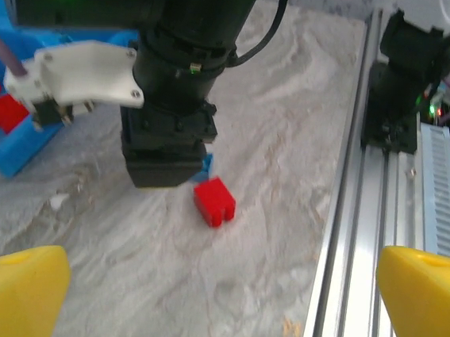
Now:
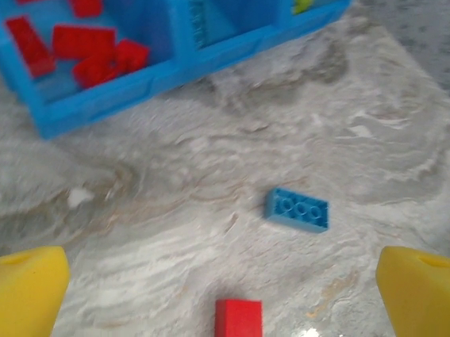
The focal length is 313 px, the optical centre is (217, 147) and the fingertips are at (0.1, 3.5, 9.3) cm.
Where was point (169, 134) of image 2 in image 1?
[100, 130]
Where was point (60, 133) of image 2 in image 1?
[19, 171]
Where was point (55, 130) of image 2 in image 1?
[11, 164]
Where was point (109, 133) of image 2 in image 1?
[56, 153]
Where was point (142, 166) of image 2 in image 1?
[92, 159]
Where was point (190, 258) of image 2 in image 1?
[160, 191]
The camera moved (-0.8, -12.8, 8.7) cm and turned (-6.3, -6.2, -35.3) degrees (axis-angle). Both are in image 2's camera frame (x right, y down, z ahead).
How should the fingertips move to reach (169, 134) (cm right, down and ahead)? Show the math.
Same point in image 1: (100, 130)
Lens distortion: small
With the camera's turn undone = (100, 130) rotated by (6.3, 6.2, 35.3) degrees = (174, 44)
Parallax in y = 44 - 134 = -90 px
Pixels from centre = 44 - 147 = -103 px
Depth = (focal length * move down - pixels from centre * move ahead) / parallax = (313 * (-12.8) - (-103) * 8.7) / (-90) = (-4006.4 - (-896.1)) / (-90) = -3110.3 / (-90) = 34.6 cm
Right of the camera = (x - centre x) * depth / focal length = (169 - 217) * 34.6 / 313 = -5.3 cm
Down from the camera = (y - centre y) * depth / focal length = (134 - 147) * 34.6 / 313 = -1.4 cm
From the fingertips = (right, down, depth) - fingertips = (-5.3, -1.4, 34.6) - (0.1, 3.5, 9.3) = (-5.4, -4.9, 25.3) cm
Would the fingertips close on that exact spot? no
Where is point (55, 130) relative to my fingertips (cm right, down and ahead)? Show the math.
Same point in image 1: (11, 164)
Lens distortion: small
With the camera's turn undone = (11, 164) rotated by (6.3, 6.2, 35.3) degrees = (87, 24)
Parallax in y = 24 - 130 = -106 px
Pixels from centre = 24 - 147 = -123 px
Depth = (focal length * move down - pixels from centre * move ahead) / parallax = (313 * (-12.8) - (-123) * 8.7) / (-106) = (-4006.4 - (-1070.1)) / (-106) = -2936.3 / (-106) = 27.7 cm
Right of the camera: about -14.5 cm
Down from the camera: about -1.5 cm
From the fingertips = (right, down, depth) - fingertips = (-14.5, -1.5, 27.7) - (0.1, 3.5, 9.3) = (-14.6, -5.0, 18.4) cm
Would the fingertips close on that exact spot? no
